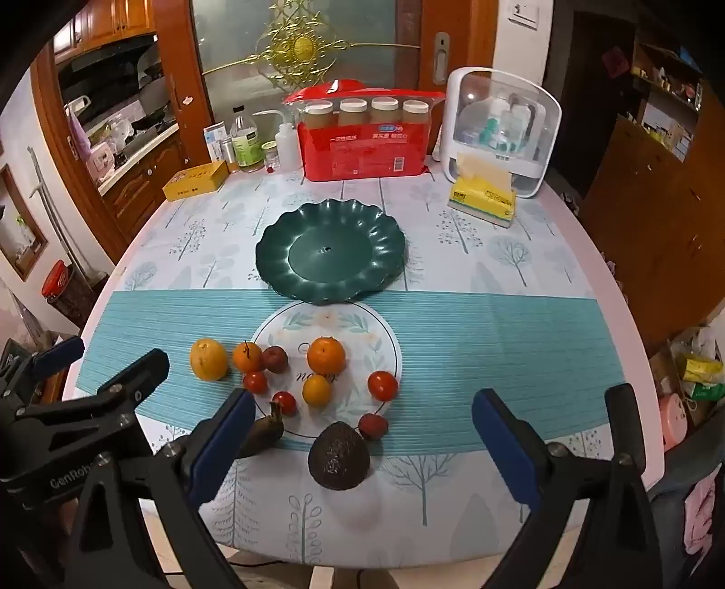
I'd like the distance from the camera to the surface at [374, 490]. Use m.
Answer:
Approximately 0.253 m.
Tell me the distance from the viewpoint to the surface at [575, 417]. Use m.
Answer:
Approximately 0.279 m.
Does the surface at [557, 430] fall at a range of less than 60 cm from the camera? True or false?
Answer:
True.
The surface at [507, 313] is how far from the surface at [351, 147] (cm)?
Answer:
Approximately 44.8 cm.
